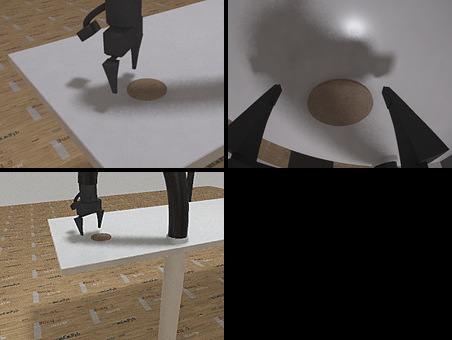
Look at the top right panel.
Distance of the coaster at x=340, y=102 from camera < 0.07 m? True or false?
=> False
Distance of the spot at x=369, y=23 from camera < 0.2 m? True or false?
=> True
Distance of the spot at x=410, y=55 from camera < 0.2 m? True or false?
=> True
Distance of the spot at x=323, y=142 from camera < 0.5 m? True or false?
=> True
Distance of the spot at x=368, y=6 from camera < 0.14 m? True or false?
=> True
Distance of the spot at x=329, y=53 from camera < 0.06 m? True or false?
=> False
